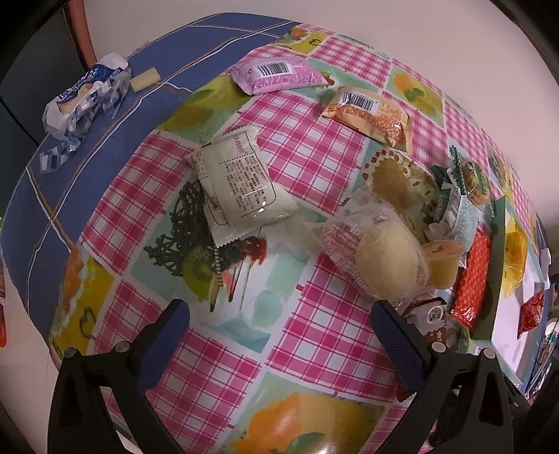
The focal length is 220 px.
farther from camera: the surface at (111, 184) or the surface at (404, 302)? the surface at (111, 184)
From the camera's viewpoint, is the surface at (149, 352) closer in than the surface at (367, 400)? (yes/no) yes
Does the camera see the surface at (186, 194) at a greater distance than the surface at (218, 383)? (yes/no) yes
Need depth of the surface at (112, 183) from the camera. 6 inches
